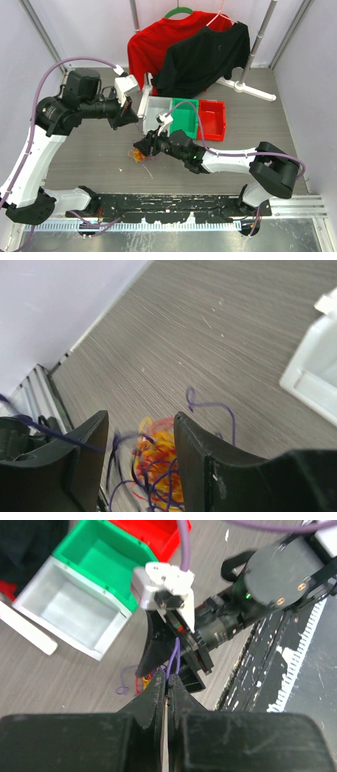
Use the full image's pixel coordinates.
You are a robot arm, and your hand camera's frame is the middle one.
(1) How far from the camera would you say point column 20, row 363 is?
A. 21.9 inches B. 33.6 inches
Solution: A.
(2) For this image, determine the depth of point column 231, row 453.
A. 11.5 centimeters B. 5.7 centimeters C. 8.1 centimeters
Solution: C.
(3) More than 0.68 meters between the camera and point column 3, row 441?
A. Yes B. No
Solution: B.
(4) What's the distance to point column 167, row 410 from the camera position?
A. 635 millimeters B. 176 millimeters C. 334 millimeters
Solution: C.
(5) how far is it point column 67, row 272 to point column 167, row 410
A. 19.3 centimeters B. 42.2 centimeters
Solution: B.
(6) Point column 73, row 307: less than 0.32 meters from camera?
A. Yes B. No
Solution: B.
